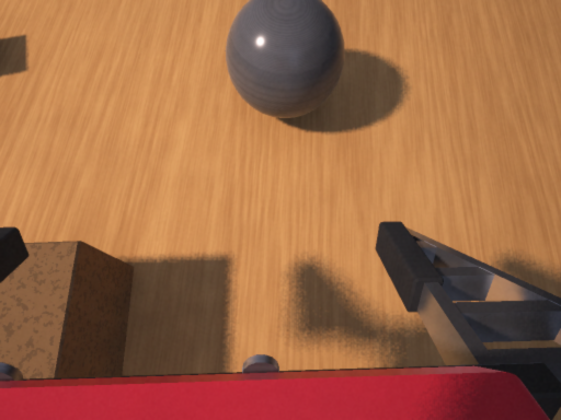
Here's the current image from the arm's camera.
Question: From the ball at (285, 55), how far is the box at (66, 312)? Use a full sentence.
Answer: The box at (66, 312) lies at a distance from the ball at (285, 55) of about 5.6 inches.

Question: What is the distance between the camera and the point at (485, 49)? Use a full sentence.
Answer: Seen from the camera, the point at (485, 49) lies at a depth of 9.4 inches.

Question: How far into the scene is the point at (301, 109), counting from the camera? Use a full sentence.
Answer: The range from the camera to the point at (301, 109) is 7.3 inches.

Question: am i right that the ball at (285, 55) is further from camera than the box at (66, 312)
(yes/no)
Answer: Yes

